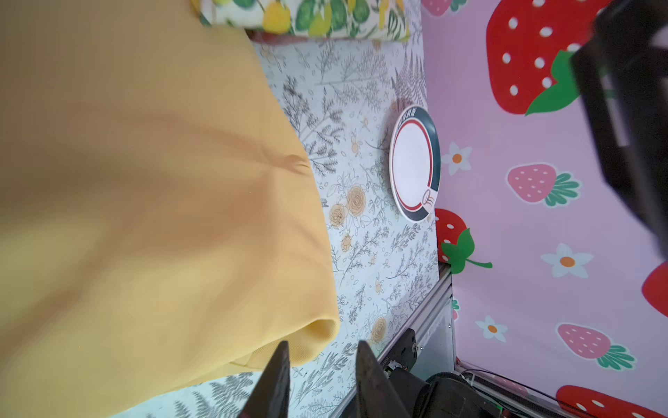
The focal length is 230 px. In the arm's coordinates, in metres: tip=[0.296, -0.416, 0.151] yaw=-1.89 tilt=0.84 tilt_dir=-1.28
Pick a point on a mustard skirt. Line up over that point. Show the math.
Mustard skirt: pixel (162, 199)
Spot straight below the gripper: (254, 311)
Error right in the picture ≈ -0.037 m
Error up in the picture ≈ 0.060 m
Picture right, in the arm's axes = (cos(yaw), sin(yaw)) = (cos(-1.89), sin(-1.89)) = (-0.314, -0.949)
Picture up, in the arm's axes = (-sin(yaw), cos(yaw)) = (0.949, -0.314)
Move = error right × picture right + error up × picture up = -0.037 × (-0.314, -0.949) + 0.060 × (0.949, -0.314) = (0.069, 0.016) m
Goal = tip + move = (0.296, -0.416) + (0.069, 0.016) = (0.365, -0.400) m
Length of the move = √(0.069² + 0.016²) = 0.071 m
Lined up before moving (within 0.02 m)? 0.071 ≥ 0.02, so no
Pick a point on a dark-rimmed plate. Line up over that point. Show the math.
Dark-rimmed plate: pixel (416, 163)
Spot straight below the gripper: (254, 311)
Error right in the picture ≈ 0.340 m
Error up in the picture ≈ 0.135 m
Picture right, in the arm's axes = (cos(yaw), sin(yaw)) = (cos(-1.89), sin(-1.89)) = (-0.314, -0.949)
Picture up, in the arm's axes = (-sin(yaw), cos(yaw)) = (0.949, -0.314)
Move = error right × picture right + error up × picture up = 0.340 × (-0.314, -0.949) + 0.135 × (0.949, -0.314) = (0.021, -0.365) m
Goal = tip + move = (0.296, -0.416) + (0.021, -0.365) = (0.317, -0.781) m
Length of the move = √(0.021² + (-0.365)²) = 0.366 m
Lined up before moving (within 0.02 m)? 0.366 ≥ 0.02, so no
